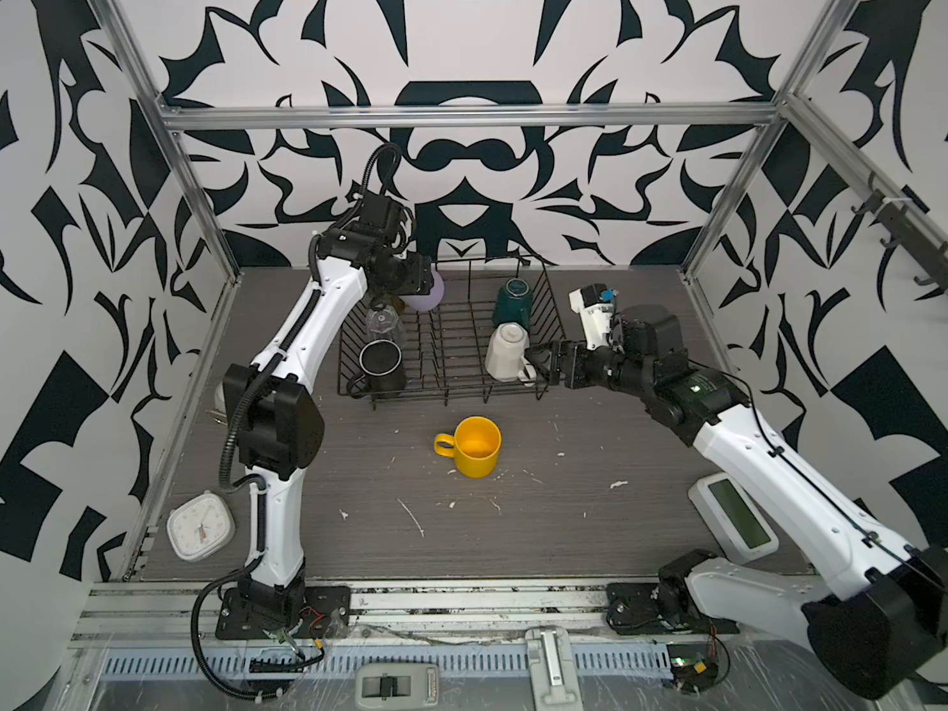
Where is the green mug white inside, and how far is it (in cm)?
(513, 304), 101.4 cm
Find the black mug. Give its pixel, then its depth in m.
(381, 375), 0.898 m
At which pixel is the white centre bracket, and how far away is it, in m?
(554, 678), 0.682 m
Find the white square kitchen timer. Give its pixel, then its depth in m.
(204, 525), 0.812 m
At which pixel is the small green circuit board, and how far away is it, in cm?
(695, 668), 71.4 cm
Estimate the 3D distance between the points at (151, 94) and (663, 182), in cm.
106.7
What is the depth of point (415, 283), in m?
0.80
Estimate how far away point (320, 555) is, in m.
0.81
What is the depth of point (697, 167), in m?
1.05
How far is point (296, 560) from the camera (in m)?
0.66
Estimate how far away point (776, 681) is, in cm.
69.8
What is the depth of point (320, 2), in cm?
81.8
